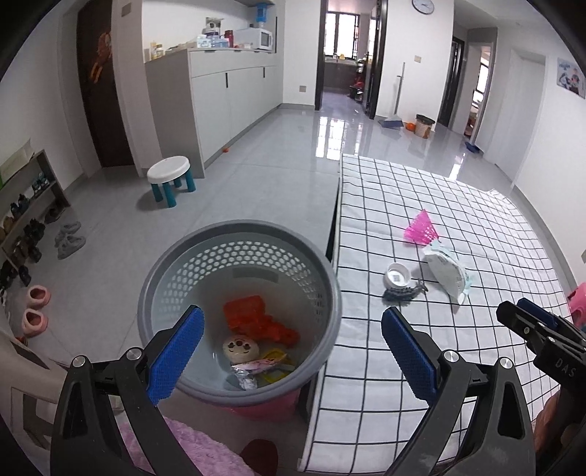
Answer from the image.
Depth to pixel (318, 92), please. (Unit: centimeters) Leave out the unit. 251.3
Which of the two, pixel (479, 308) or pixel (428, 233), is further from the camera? pixel (428, 233)
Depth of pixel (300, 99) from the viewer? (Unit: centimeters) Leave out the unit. 260.4
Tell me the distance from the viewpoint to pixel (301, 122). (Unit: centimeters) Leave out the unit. 218.6
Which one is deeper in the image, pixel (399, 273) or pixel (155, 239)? pixel (155, 239)
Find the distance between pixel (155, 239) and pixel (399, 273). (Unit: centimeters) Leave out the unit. 104.5
